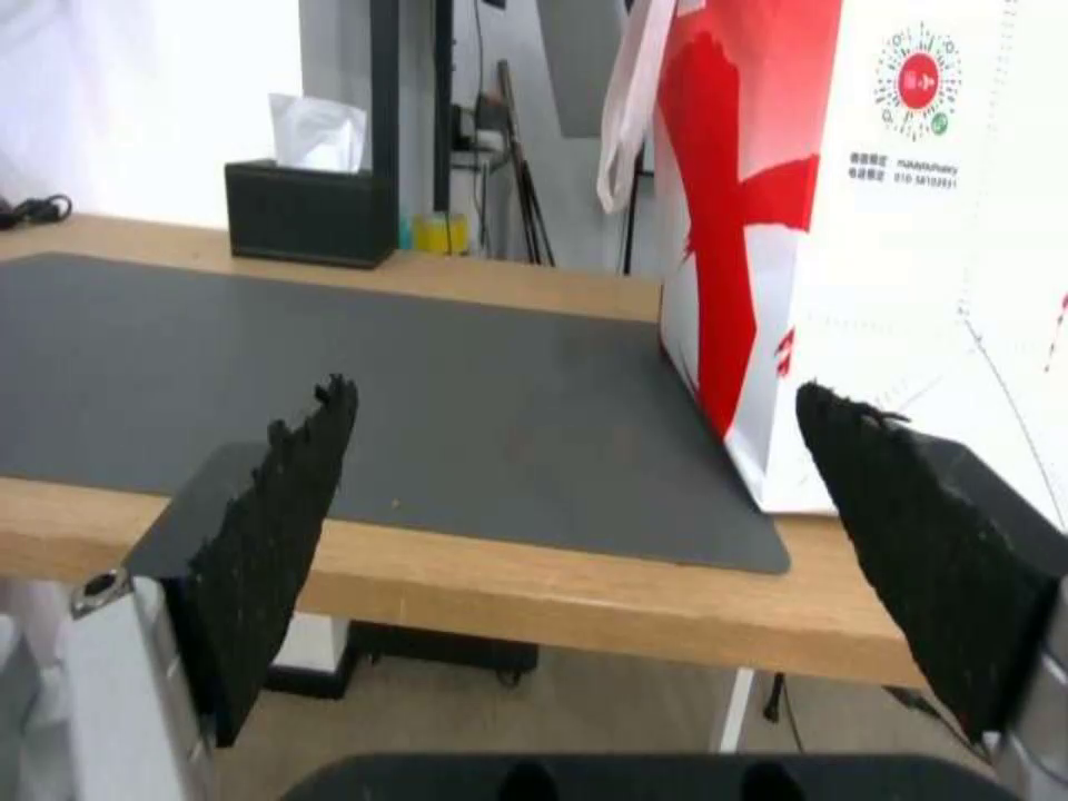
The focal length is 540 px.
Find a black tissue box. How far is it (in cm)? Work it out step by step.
Location: (295, 215)
Edges: (227, 205), (397, 221)
Apparent span = √((397 − 227)² + (221 − 205)²) = 171 px
Real span ≈ 23.1 cm
Depth = focal length × real span ÷ apparent span = 540 × 23.1 ÷ 171 = 72.9 cm
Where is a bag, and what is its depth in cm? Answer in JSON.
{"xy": [851, 226], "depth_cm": 29.5}
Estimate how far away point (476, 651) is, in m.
1.395
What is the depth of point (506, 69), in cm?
279.0
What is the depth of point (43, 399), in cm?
38.8
